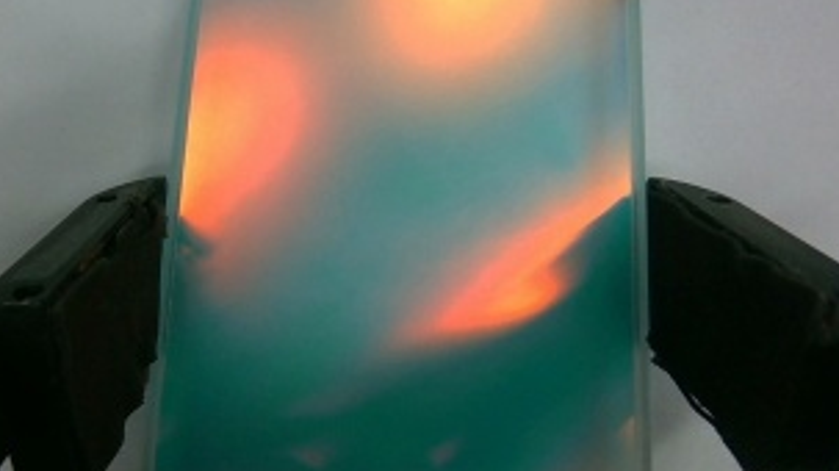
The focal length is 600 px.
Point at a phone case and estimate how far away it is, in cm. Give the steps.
Pixel: (405, 361)
Endpoints: (178, 193), (638, 193)
Span in pixels = 638 - 178 = 460 px
Actual span ≈ 6.6 cm
Distance = focal length × actual span / span in pixels = 600 × 6.6 / 460 = 8.6 cm
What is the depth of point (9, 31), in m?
0.11
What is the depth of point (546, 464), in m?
0.08
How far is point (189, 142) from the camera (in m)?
0.09
